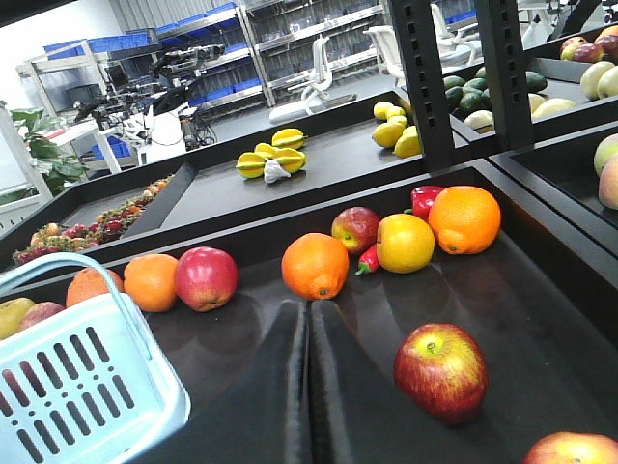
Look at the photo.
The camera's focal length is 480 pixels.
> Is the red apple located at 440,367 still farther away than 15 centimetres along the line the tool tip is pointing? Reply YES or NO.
YES.
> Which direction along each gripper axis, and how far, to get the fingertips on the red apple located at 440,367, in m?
Right 0.105 metres, down 0.185 metres and forward 0.219 metres.
